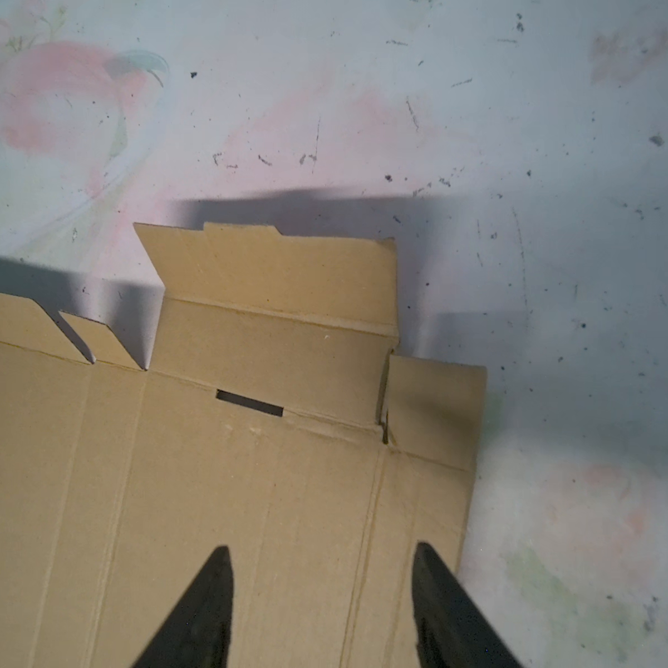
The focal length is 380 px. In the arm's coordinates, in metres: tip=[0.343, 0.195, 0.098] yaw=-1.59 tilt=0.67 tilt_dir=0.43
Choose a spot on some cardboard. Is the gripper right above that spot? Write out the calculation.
Cardboard: at (43, 502)
Spot straight below the gripper: (372, 492)
Offset right in the image ~ -0.198 m
Offset up in the image ~ -0.018 m
Image right, in the arm's axes = (cos(yaw), sin(yaw)) = (cos(-1.59), sin(-1.59)) = (-0.019, -1.000)
Image up, in the arm's axes = (-sin(yaw), cos(yaw)) = (1.000, -0.019)
Move = offset right * image right + offset up * image up = -0.198 * (-0.019, -1.000) + (-0.018) * (1.000, -0.019) = (-0.014, 0.198) m
New position = tip + move = (0.343, 0.195) + (-0.014, 0.198) = (0.329, 0.393) m
Distance to move = sqrt((-0.014)**2 + 0.198**2) = 0.198 m
Lined up (within 0.02 m)? 0.198 >= 0.02, so no
